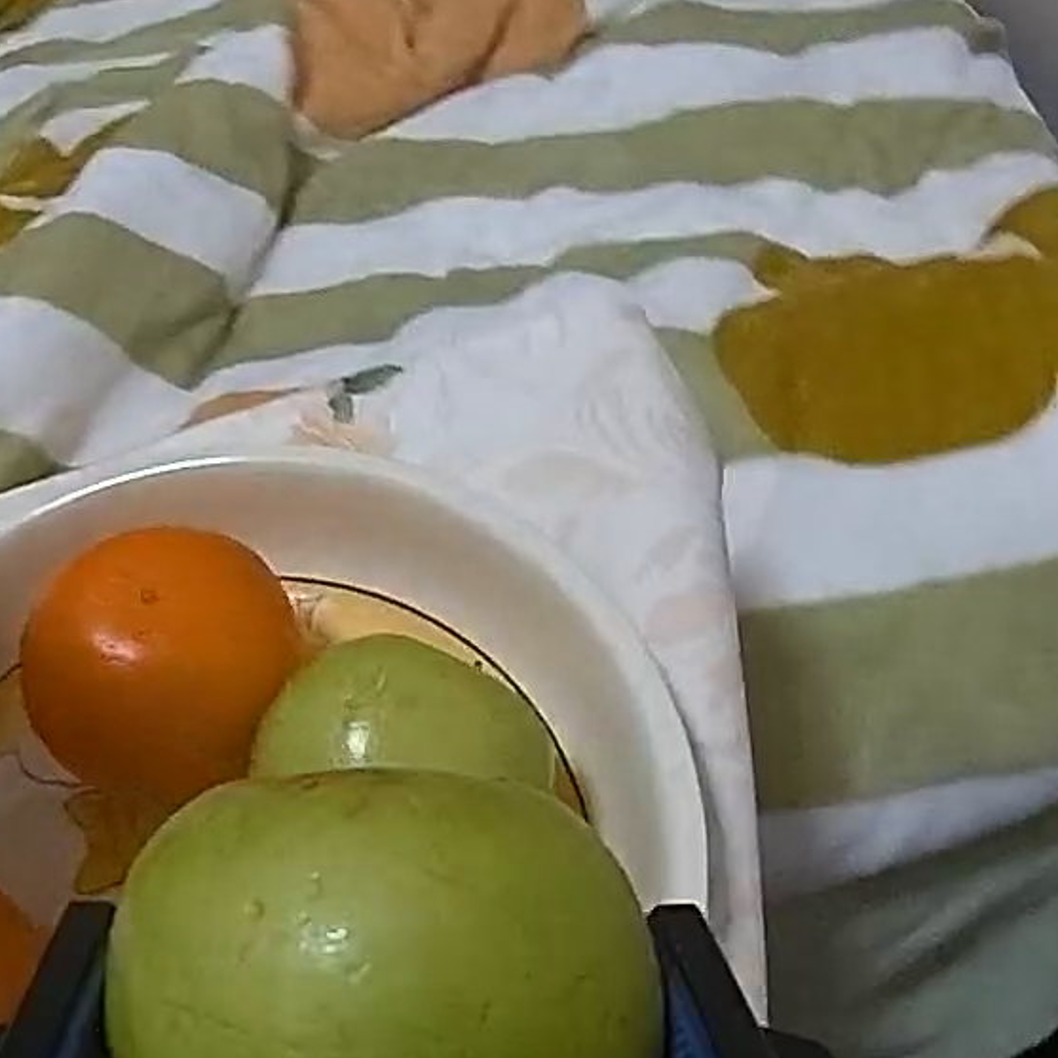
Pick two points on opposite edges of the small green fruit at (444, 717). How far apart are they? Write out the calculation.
True size ≈ 4.8 cm
Endpoints: (274, 702), (546, 727)
Apparent size = √((546 − 274)² + (727 − 702)²) = 273 px
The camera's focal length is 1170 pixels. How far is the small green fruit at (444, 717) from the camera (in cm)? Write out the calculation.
Distance from the camera = focal length × true size ÷ apparent size = 1170 × 4.8 ÷ 273 = 20.6 cm
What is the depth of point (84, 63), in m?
0.806
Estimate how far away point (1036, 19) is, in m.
0.802
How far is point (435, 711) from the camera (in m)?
0.194
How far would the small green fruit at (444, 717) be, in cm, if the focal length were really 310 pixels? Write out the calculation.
Distance from the camera = focal length × true size ÷ apparent size = 310 × 4.8 ÷ 273 = 5.5 cm
